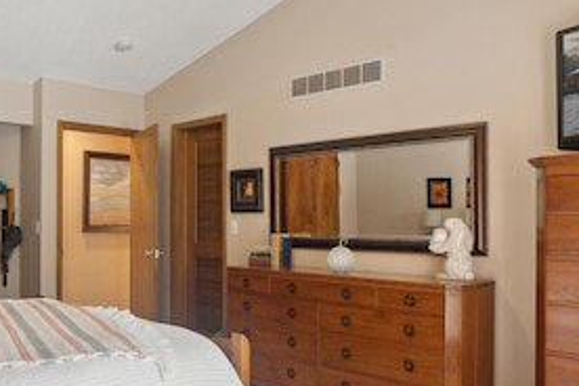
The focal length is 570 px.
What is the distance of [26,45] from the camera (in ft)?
13.6

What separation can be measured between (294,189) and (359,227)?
62cm

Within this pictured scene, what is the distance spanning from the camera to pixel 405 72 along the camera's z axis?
3.82m

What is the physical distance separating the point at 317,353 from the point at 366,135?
146cm

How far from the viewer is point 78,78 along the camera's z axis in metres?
4.78

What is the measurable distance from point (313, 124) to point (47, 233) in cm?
231

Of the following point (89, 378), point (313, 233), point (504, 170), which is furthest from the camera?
point (313, 233)

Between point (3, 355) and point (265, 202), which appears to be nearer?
point (3, 355)

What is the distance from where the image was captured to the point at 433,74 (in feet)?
12.2

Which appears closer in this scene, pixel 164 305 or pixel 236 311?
pixel 236 311

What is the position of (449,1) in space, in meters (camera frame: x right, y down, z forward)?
(0.89, -1.10, 3.67)

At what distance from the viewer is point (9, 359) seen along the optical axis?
60.2 inches

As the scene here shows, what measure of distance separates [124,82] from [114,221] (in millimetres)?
1524

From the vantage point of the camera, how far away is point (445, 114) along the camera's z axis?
3.64 metres

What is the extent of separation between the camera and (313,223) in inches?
165

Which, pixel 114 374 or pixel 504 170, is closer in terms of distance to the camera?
pixel 114 374

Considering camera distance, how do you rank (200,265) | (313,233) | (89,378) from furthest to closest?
1. (200,265)
2. (313,233)
3. (89,378)

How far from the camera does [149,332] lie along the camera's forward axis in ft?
6.51

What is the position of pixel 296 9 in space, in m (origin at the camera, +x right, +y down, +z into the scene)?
(0.01, -1.33, 4.39)

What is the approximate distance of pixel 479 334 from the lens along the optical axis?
10.7ft

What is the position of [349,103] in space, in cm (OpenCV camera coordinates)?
(36, -59, 407)

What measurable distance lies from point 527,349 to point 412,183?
1139 millimetres

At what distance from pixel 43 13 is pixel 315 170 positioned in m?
2.21
